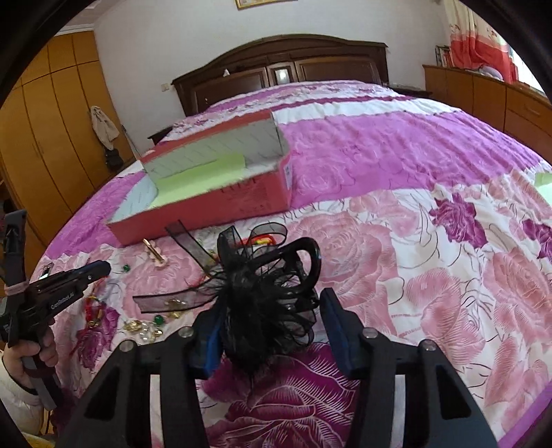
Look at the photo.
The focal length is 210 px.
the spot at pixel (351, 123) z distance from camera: 42 cm
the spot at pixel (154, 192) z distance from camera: 37 cm
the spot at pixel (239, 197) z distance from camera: 22 cm
